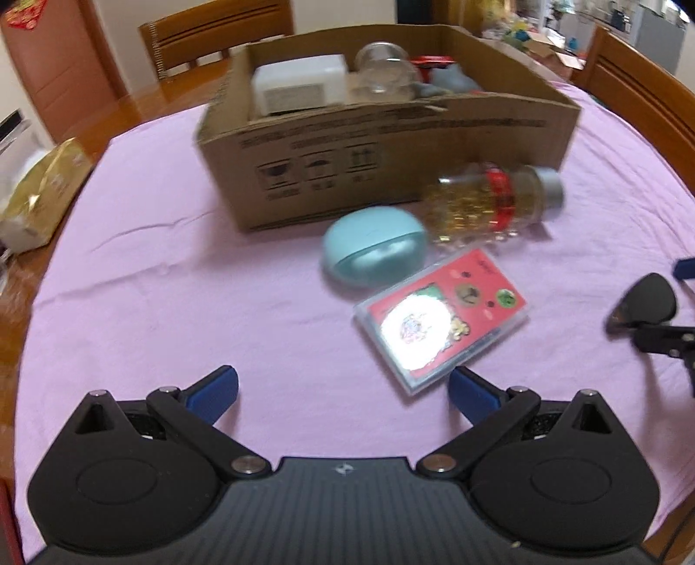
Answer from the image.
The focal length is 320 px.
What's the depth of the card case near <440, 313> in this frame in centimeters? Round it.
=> 16 cm
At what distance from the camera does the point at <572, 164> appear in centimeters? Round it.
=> 24 cm
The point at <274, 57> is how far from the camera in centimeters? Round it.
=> 30 cm
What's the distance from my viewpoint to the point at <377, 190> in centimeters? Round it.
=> 20 cm
